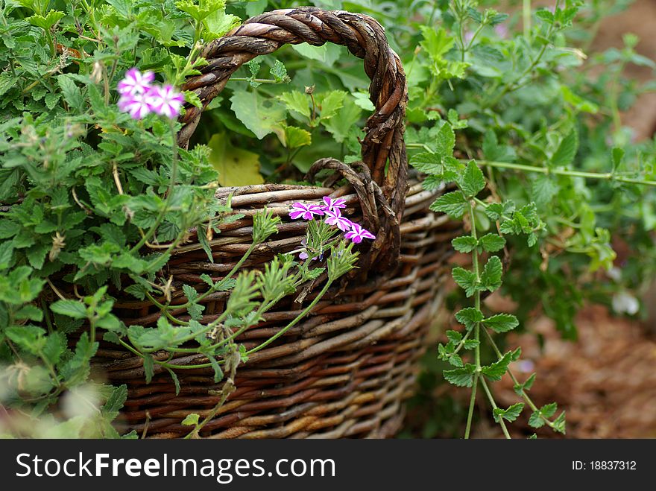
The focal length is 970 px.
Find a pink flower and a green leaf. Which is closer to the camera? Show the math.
Pink flower: pixel (165, 100), depth ≈ 48.2 cm
Green leaf: pixel (233, 162), depth ≈ 64.6 cm
Comparison: 48.2 < 64.6
Answer: pink flower
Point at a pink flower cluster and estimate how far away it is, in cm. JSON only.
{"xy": [331, 218], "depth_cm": 54.9}
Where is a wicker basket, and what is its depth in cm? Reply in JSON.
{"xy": [353, 314], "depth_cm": 63.1}
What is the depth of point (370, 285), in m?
0.628
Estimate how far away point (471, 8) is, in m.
0.657
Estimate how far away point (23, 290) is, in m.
0.484
